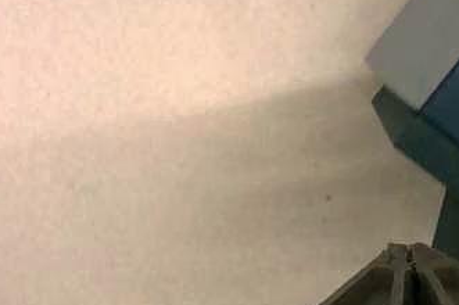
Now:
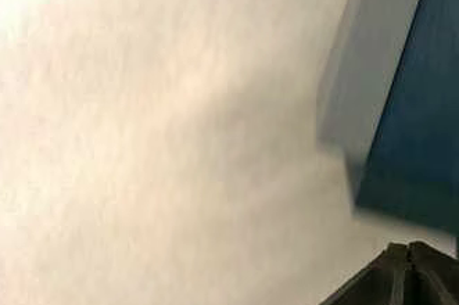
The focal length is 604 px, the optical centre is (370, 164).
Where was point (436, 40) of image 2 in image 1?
moved
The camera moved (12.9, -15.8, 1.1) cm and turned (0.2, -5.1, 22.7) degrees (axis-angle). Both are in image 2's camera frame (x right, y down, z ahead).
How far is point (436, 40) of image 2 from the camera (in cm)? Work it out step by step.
Match in image 1: it moved, so can't triangulate
Estimated depth: about 11.2 cm
